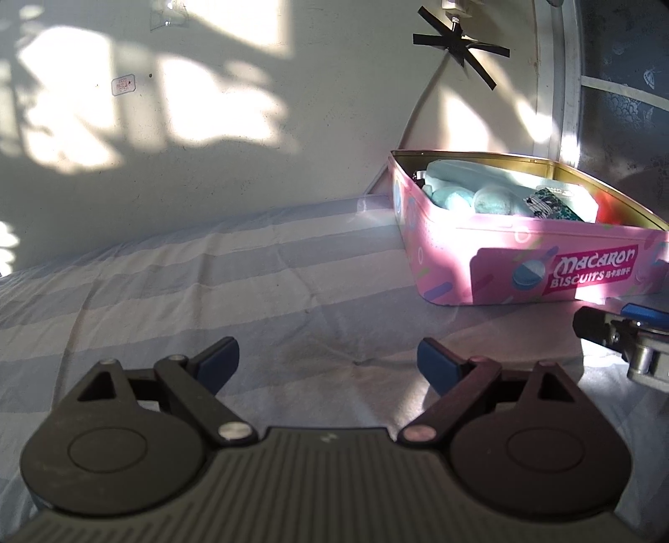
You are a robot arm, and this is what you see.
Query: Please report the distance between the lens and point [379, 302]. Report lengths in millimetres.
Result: 224 mm
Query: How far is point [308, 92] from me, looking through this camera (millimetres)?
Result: 370 mm
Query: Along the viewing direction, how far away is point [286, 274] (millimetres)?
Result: 266 mm
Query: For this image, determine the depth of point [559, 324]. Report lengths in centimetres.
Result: 18.1 cm
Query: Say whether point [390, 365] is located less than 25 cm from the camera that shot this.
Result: Yes
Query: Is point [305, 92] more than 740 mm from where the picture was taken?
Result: No
